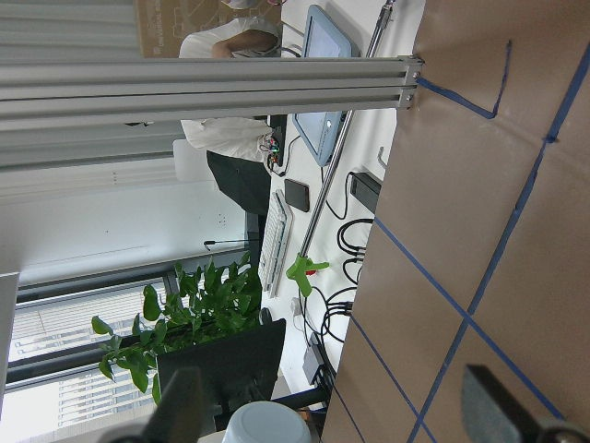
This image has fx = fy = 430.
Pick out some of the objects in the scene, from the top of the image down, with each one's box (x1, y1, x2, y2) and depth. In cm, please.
blue-framed tablet: [293, 5, 360, 166]; 98.7 cm
aluminum profile beam: [0, 57, 419, 130]; 41.4 cm
black power adapter: [350, 172, 382, 214]; 84.4 cm
black smartphone: [284, 179, 310, 212]; 122.3 cm
white keyboard: [258, 190, 292, 297]; 132.6 cm
green clamp: [286, 254, 329, 297]; 106.6 cm
black monitor: [157, 319, 286, 436]; 108.8 cm

